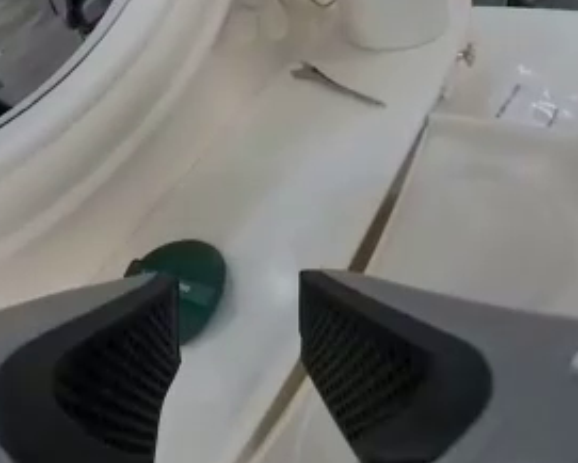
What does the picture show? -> A gripper with two dark, ridged fingers is over a white surface holding a round dark green object and a slim metallic clip, with part of a white-framed mirror at the upper left.
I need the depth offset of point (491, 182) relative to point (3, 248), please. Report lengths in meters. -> about 0.053m
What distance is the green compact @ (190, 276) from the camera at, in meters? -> about 0.157m
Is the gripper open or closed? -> The gripper is open.
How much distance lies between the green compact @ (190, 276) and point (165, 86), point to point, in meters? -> about 0.101m
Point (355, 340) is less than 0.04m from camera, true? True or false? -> false
